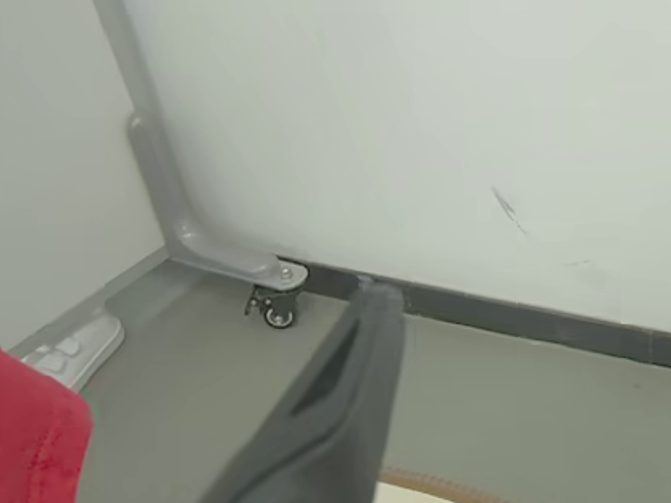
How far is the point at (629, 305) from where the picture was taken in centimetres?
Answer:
76.3
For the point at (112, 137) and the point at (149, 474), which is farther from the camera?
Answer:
point at (112, 137)
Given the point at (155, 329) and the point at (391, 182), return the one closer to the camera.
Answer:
point at (391, 182)
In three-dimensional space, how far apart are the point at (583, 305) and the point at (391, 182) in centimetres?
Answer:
24.2
